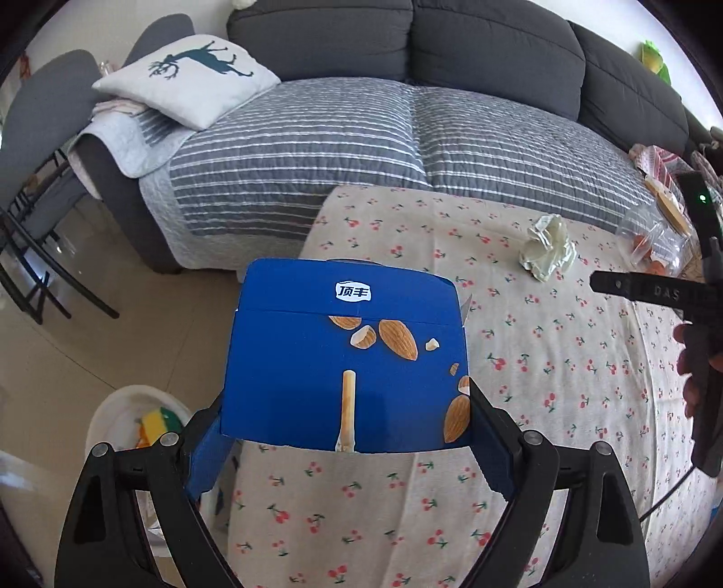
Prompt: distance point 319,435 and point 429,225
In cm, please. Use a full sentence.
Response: The 3D distance between point 319,435 and point 429,225 comes to 28.3cm.

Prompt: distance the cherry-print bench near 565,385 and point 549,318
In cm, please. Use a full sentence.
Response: The 3D distance between the cherry-print bench near 565,385 and point 549,318 comes to 7.3cm.

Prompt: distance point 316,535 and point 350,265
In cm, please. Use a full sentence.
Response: The 3D distance between point 316,535 and point 350,265 comes to 19.1cm.

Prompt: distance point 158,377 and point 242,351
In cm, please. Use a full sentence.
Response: The 3D distance between point 158,377 and point 242,351 comes to 66.2cm.

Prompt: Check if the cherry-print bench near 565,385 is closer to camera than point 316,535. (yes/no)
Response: No

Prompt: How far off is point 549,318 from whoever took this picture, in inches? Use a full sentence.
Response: The distance between the lens and point 549,318 is 9.3in.

